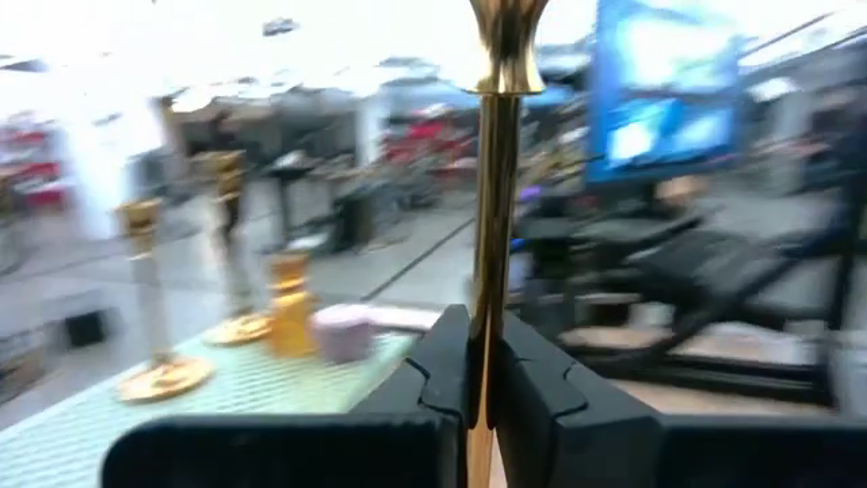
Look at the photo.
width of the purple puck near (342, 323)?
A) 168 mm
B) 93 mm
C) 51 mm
C
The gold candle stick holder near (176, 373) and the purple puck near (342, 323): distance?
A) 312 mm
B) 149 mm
B
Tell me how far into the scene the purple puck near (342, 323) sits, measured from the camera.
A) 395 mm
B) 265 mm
A
